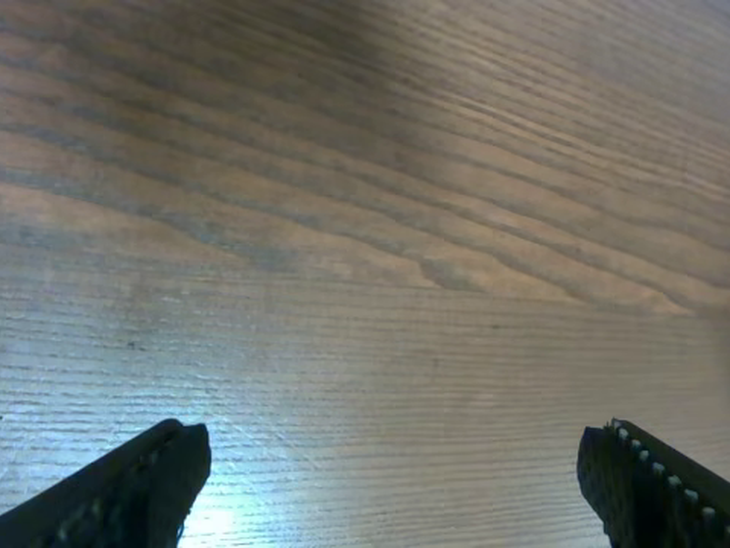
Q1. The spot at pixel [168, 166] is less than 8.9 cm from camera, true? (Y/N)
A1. N

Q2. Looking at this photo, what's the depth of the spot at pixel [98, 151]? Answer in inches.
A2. 7.2 in

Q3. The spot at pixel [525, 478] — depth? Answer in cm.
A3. 26.6 cm

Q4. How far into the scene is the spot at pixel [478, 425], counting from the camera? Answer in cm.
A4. 25.2 cm

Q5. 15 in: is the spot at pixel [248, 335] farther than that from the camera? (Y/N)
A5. N

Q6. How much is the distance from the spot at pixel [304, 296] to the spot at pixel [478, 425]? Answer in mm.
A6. 115 mm

